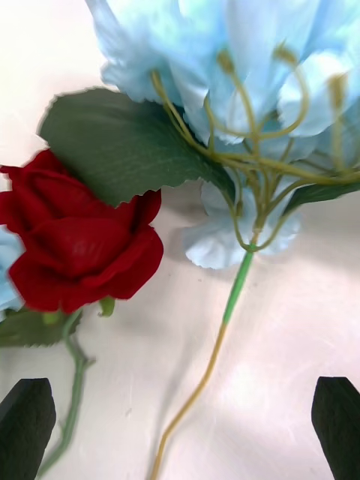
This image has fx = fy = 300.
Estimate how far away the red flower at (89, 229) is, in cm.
14.6
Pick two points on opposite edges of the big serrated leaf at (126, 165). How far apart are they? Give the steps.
Physical size ≈ 4.4 cm
Edges: (97, 195), (170, 123)
Apparent size = √((170 − 97)² + (195 − 123)²) = 103 px
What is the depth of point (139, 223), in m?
0.158
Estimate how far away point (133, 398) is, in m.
0.205
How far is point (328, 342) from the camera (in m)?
0.169
